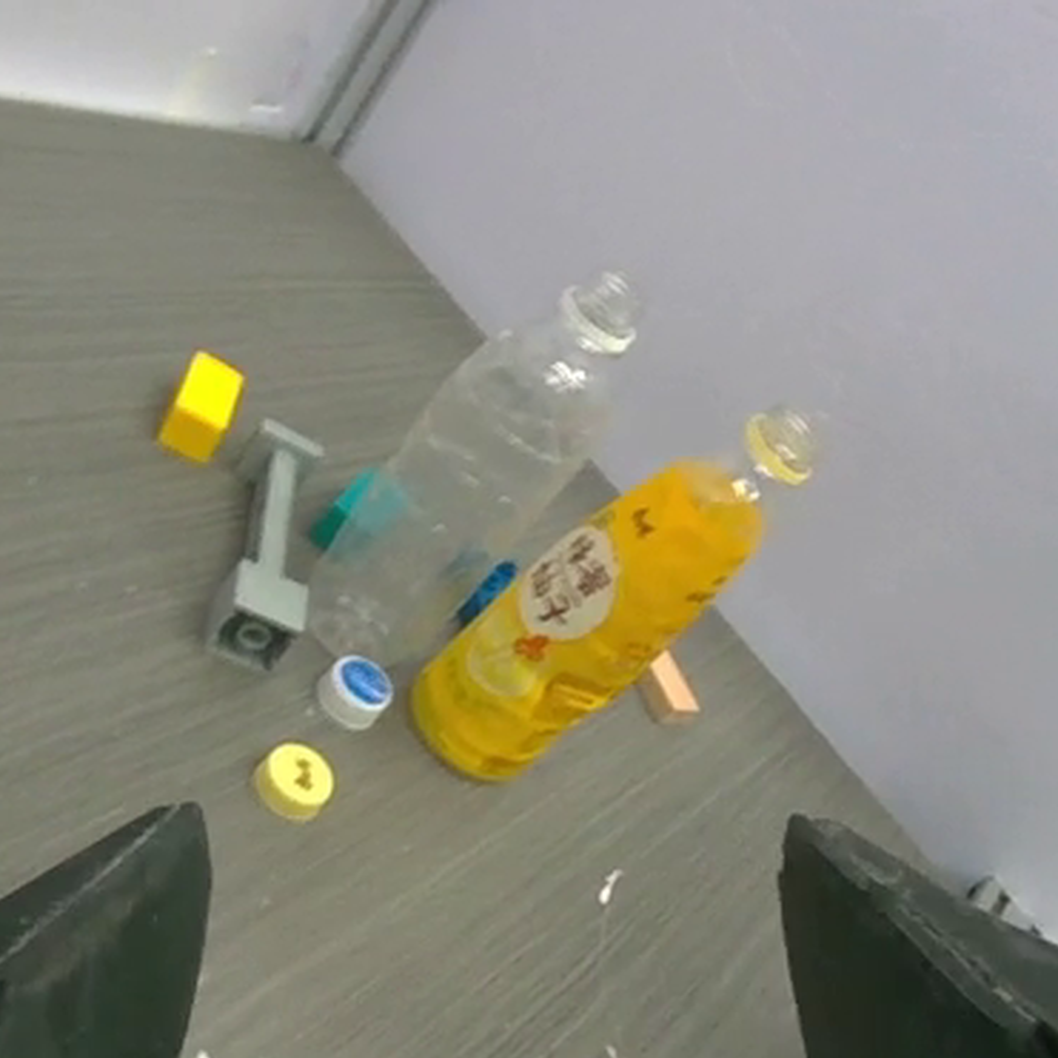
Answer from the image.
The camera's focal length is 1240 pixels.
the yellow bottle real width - 62 mm.
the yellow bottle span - 215 mm.
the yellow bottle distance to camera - 501 mm.
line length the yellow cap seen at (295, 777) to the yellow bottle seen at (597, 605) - 140 mm.
